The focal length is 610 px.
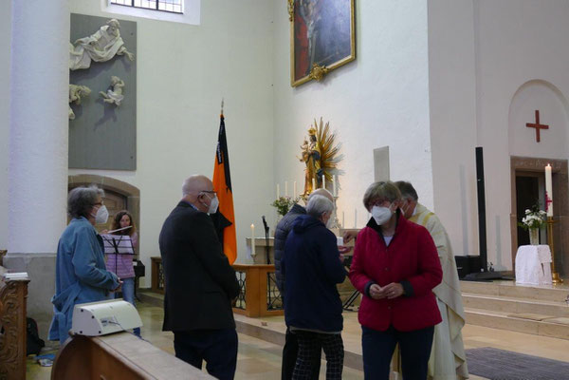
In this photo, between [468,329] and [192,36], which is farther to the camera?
[192,36]

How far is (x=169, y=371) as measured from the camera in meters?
1.88

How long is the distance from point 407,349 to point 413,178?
23.0 feet

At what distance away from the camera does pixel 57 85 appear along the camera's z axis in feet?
21.3

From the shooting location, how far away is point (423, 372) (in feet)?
10.3

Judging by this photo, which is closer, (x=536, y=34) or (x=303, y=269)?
(x=303, y=269)

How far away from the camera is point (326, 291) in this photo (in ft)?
11.9

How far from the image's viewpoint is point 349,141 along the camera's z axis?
11594 millimetres

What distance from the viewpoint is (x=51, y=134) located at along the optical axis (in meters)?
6.39

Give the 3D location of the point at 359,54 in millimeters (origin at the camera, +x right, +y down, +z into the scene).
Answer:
(1393, -2496, 11336)

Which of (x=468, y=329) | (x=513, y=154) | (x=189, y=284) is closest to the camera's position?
(x=189, y=284)

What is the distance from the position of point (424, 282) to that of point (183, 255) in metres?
1.27

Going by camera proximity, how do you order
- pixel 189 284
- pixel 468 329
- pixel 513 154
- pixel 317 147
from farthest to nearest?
pixel 317 147
pixel 513 154
pixel 468 329
pixel 189 284

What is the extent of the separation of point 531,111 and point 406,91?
2.30 m

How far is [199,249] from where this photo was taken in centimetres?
327

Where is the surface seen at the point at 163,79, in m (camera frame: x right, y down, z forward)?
(-2.68, -2.45, 13.60)

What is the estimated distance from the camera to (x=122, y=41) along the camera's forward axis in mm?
13172

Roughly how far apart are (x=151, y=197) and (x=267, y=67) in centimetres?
417

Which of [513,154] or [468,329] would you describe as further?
[513,154]

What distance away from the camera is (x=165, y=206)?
13406 mm

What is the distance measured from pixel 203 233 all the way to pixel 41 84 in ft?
13.1

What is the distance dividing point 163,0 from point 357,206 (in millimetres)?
6767

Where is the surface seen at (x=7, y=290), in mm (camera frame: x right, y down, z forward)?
(-2232, 805, 4938)
